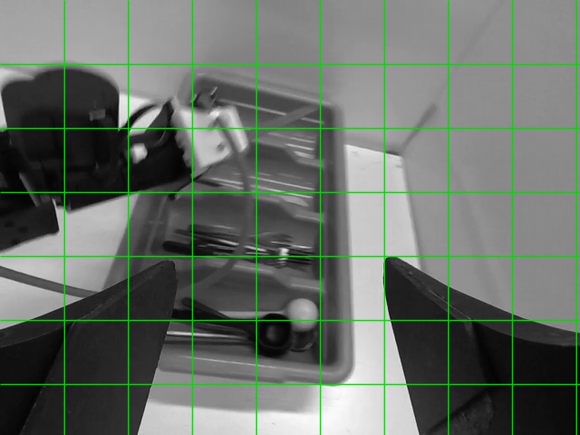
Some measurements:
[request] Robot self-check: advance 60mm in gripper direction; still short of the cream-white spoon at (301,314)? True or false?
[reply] true
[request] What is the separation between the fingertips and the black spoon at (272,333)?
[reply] 345mm
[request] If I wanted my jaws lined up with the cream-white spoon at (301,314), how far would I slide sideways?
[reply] 18mm to the right
